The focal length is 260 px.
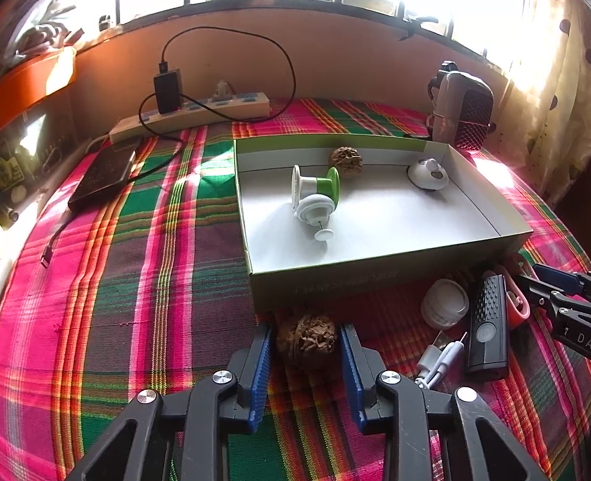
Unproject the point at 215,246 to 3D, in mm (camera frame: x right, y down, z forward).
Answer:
(-54, 3, 166)

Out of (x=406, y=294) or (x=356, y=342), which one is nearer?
(x=356, y=342)

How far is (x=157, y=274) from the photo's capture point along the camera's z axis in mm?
147

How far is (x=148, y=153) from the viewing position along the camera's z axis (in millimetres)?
277

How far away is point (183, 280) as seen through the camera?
0.145 meters

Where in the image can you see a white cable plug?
[440, 357]

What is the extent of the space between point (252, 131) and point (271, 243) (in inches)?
7.94

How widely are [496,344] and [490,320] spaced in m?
0.017

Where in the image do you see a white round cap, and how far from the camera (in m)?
[444,303], 0.120 m

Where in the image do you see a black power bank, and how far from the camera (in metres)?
(104, 175), 0.218 metres

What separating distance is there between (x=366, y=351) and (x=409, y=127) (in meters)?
0.425

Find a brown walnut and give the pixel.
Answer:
(307, 340)

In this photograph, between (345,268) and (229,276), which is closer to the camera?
(345,268)

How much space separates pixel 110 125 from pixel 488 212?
2.072ft

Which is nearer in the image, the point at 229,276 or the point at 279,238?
the point at 229,276

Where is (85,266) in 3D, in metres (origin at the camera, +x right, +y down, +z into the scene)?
(-0.163, 0.015, 0.147)

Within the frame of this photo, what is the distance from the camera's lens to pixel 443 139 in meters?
0.297

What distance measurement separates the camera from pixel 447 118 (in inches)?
10.89

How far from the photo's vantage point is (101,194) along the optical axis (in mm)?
199

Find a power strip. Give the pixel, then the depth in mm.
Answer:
[198,111], 318 mm

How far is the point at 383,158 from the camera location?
24.7cm

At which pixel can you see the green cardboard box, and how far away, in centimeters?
(367, 267), 12.0 centimeters

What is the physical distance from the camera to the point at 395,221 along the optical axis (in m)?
0.192
